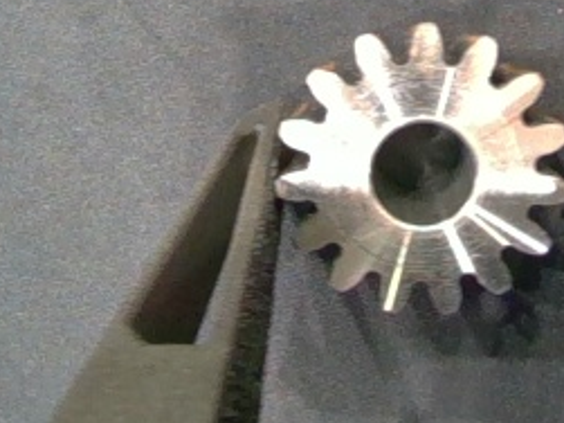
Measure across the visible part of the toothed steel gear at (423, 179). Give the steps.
Real size ≈ 3.8 cm
Endpoints: (420, 281), (429, 22)
Size in the image = √((429 - 420)² + (281 - 22)²) = 259 px
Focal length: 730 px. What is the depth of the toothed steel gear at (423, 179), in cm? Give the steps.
Distance from the camera = focal length · real size / size in the image = 730 · 3.8 / 259 = 10.7 cm
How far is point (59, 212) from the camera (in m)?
0.130
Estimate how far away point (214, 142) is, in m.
0.127
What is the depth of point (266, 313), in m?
0.091
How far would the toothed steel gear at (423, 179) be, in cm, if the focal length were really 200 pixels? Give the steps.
Distance from the camera = focal length · real size / size in the image = 200 · 3.8 / 259 = 2.9 cm
